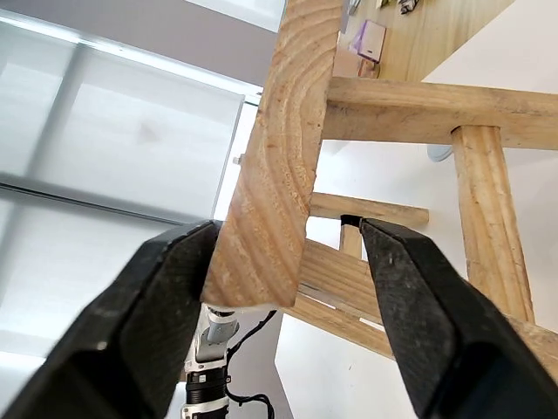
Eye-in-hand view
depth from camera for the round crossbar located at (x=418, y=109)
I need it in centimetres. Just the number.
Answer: 12.4
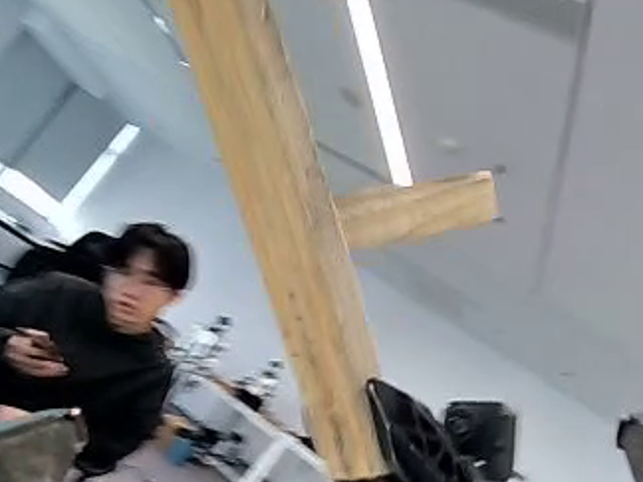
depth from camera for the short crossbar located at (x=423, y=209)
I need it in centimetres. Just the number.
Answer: 31.0
